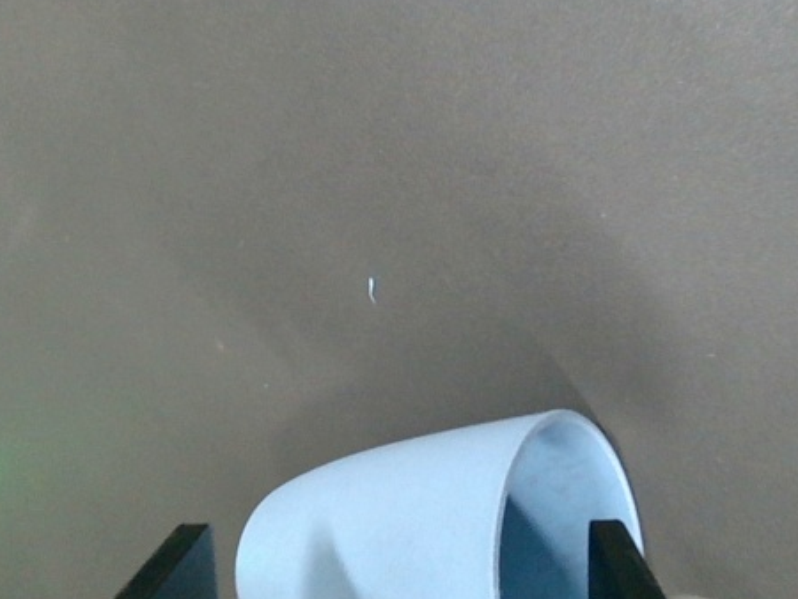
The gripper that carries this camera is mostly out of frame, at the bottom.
[INFO] the cup separation from fingertips (inches): 0.6
